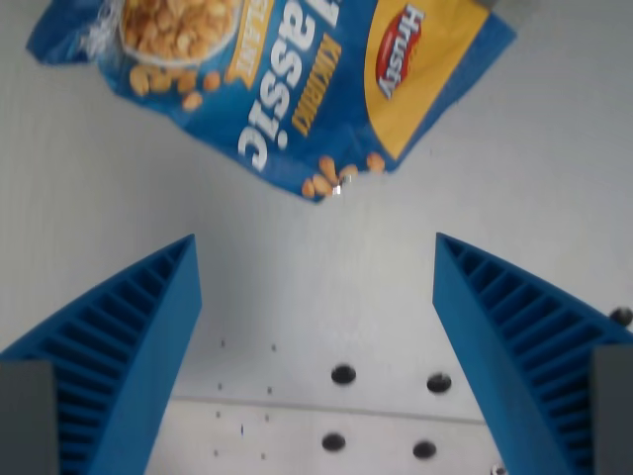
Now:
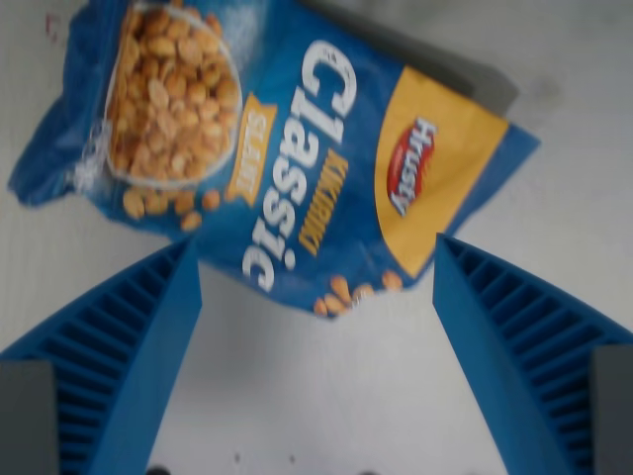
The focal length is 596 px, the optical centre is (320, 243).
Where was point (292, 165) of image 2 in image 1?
[289, 48]
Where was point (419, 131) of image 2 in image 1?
[408, 17]
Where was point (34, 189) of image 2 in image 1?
[51, 46]
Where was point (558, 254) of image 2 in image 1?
[529, 156]
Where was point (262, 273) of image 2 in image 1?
[256, 153]
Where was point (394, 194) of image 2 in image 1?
[381, 78]
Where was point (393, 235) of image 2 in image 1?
[379, 117]
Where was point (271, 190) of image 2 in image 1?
[268, 73]
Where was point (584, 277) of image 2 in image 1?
[552, 180]
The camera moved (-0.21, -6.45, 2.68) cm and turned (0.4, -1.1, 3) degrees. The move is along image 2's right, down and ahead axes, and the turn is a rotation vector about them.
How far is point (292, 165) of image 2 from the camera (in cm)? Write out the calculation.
Same point in image 1: (289, 48)
Lens distortion: small
Without the rotation = (289, 48) rotated by (-0.4, 1.1, -3) degrees = (290, 54)
Parallax in y = 54 − 165 = -111 px
Pixels from centre = 54 − 243 = -189 px
Depth = (focal length × move down − pixels from centre × move ahead) ÷ parallax = (596 × (-6.45) − (-189) × 2.68) ÷ (-111) = (-3844.2 − (-506.52)) ÷ (-111) = -3337.68 ÷ (-111) = 30.1 cm
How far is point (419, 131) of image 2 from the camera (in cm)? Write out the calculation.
Same point in image 1: (408, 17)
Lens distortion: small
Without the rotation = (408, 17) rotated by (-0.4, 1.1, -3) degrees = (408, 17)
Parallax in y = 17 − 131 = -114 px
Pixels from centre = 17 − 243 = -226 px
Depth = (focal length × move down − pixels from centre × move ahead) ÷ parallax = (596 × (-6.45) − (-226) × 2.68) ÷ (-114) = (-3844.2 − (-605.68)) ÷ (-114) = -3238.52 ÷ (-114) = 28.4 cm
